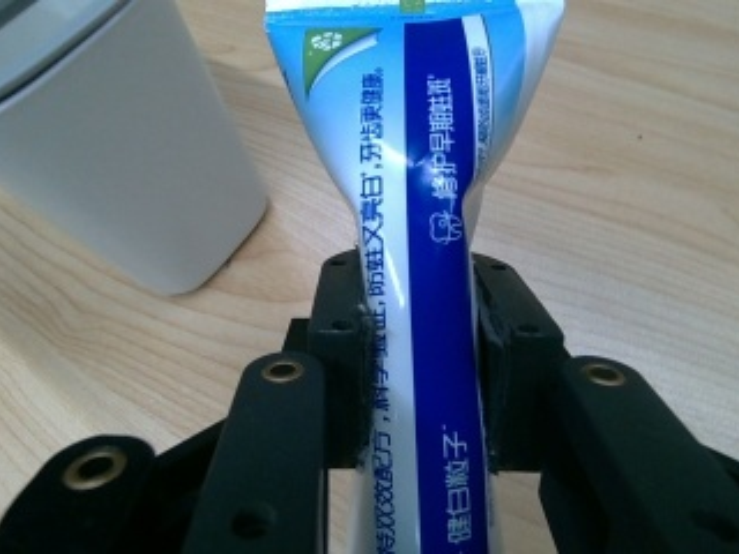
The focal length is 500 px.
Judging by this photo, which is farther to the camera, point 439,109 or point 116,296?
point 116,296

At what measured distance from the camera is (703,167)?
208 mm

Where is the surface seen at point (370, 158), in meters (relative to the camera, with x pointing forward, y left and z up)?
(0.084, 0.000, 0.020)

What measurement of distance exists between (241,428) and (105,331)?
186mm

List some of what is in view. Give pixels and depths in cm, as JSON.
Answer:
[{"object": "container", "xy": [93, 148], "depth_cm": 14.4}, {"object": "tube", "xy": [426, 231], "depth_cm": 8.2}]

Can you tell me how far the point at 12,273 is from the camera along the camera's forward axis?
24.0cm

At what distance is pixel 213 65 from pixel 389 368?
0.26m

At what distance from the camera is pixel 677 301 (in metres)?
0.18

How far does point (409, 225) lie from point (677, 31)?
0.24 metres

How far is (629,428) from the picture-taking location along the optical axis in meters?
0.06

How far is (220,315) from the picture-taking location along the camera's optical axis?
0.21 m

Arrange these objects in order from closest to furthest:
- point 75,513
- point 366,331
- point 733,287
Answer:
point 75,513 < point 366,331 < point 733,287

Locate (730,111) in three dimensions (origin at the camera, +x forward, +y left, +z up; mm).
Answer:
(217, -159, 72)

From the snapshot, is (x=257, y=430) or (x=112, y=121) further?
(x=112, y=121)

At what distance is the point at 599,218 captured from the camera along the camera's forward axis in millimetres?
205

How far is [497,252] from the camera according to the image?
20.5cm

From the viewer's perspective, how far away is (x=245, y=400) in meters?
0.07

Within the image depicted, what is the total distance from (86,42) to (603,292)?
0.19 metres
